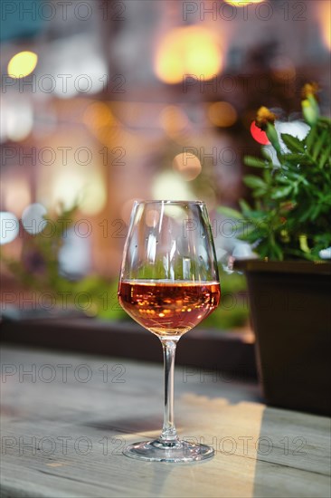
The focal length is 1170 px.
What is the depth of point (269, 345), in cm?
119.5
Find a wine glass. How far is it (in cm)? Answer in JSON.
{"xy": [169, 298], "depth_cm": 97.4}
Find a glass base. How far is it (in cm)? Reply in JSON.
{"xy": [168, 451], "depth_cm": 97.0}
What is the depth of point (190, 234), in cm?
98.3
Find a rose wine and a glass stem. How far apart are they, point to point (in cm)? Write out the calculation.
Rose wine: pixel (168, 303), depth: about 97.6 cm
Glass stem: pixel (168, 392), depth: about 97.8 cm
Offset in the image plane: about 7.4 cm
Depth offset = 97.8 - 97.6 = 0.2 cm
Distance = sqrt(offset in the image plane^2 + depth offset^2) = sqrt(7.4^2 + 0.2^2) = 7.4 cm
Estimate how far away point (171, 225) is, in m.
0.98
